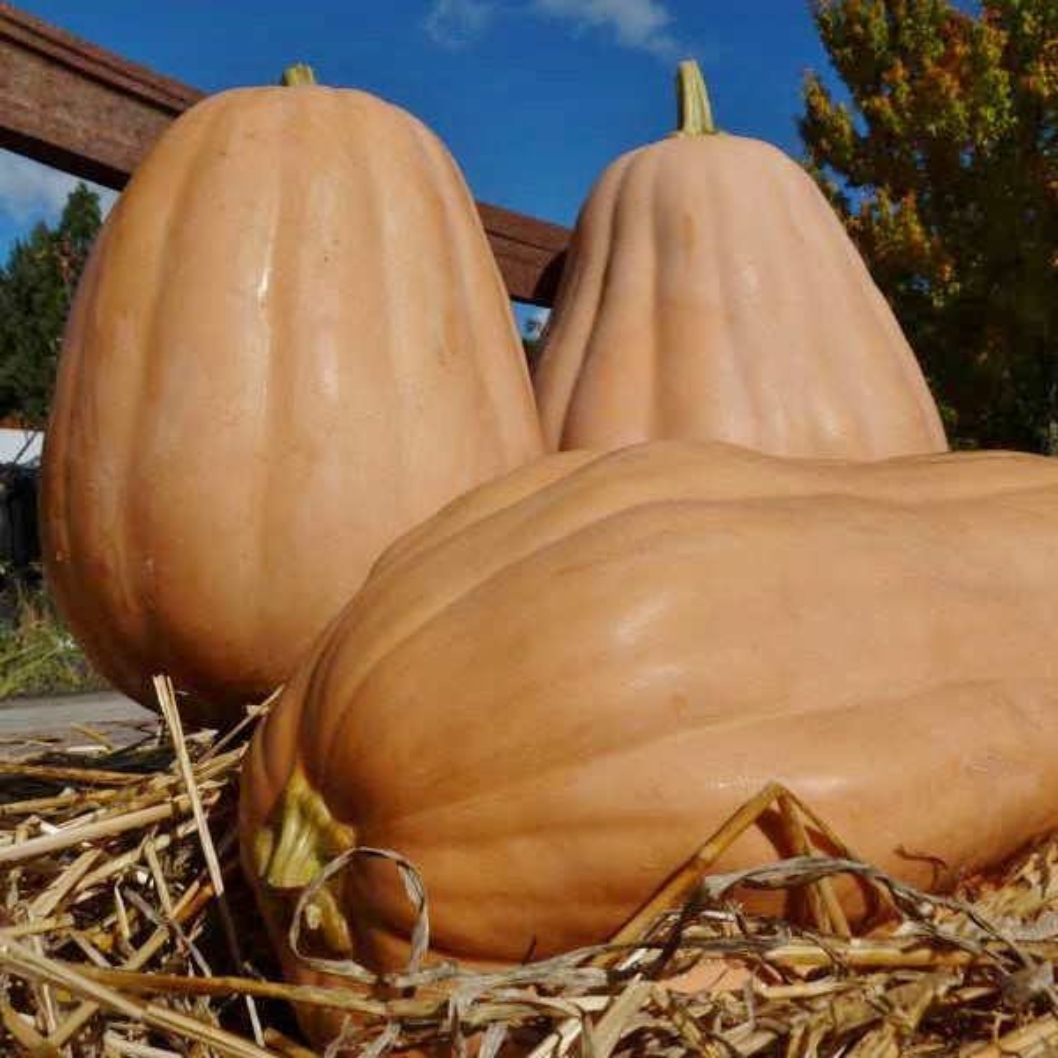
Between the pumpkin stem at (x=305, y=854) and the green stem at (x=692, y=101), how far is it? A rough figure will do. approx 96 centimeters
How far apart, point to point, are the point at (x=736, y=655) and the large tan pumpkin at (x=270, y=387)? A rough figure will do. About 46 centimeters apart.
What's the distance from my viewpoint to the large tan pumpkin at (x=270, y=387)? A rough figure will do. I'd say 143 centimeters.
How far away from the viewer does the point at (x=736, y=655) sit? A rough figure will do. The point at (x=736, y=655) sits about 112 centimeters away.
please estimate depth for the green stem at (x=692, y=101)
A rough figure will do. Roughly 185 centimeters from the viewpoint.
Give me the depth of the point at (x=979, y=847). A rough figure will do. 113 centimeters, roughly.
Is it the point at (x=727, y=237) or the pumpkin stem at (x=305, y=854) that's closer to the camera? The pumpkin stem at (x=305, y=854), it seems.
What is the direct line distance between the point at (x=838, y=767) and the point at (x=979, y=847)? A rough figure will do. It comes to 10 centimeters.
